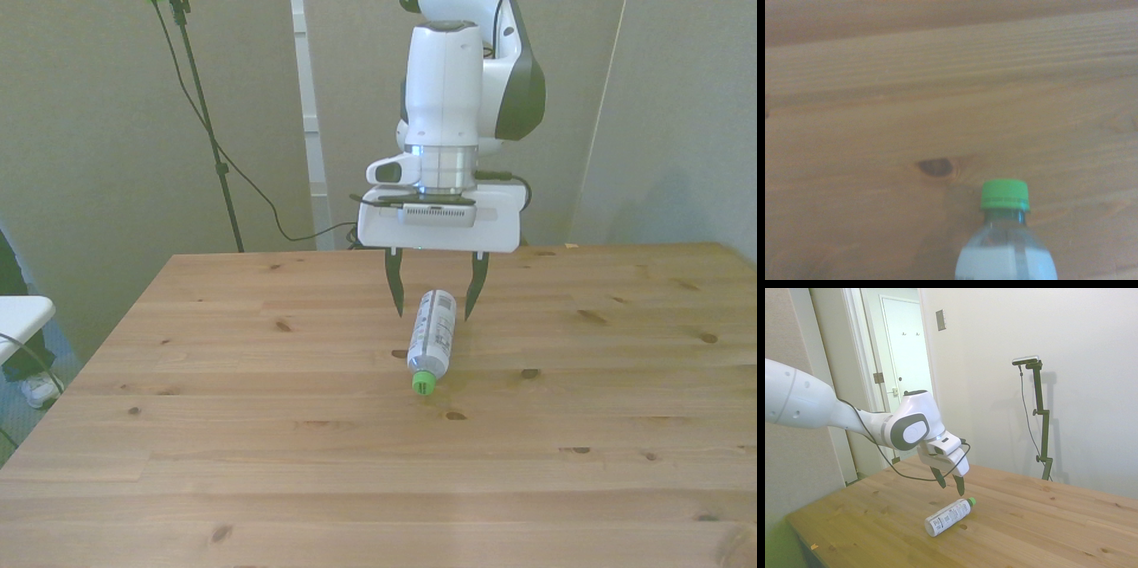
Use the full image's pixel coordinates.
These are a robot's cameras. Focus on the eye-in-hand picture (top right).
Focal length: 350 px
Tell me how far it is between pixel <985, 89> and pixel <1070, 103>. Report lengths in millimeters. about 67 mm
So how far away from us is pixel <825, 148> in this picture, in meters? about 0.258 m
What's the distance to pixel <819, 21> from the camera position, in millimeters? about 287 mm
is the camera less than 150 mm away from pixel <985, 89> no
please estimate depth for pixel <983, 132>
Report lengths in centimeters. about 26.4 cm
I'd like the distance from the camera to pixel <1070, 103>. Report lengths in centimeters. about 27.3 cm
